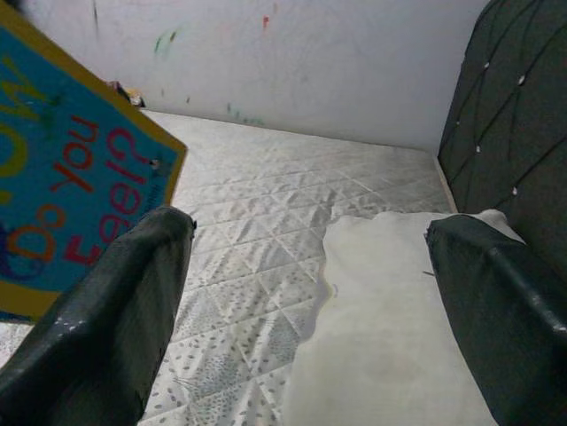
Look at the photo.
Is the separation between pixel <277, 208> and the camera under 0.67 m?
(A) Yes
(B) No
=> B
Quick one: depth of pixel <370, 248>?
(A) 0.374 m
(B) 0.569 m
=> B
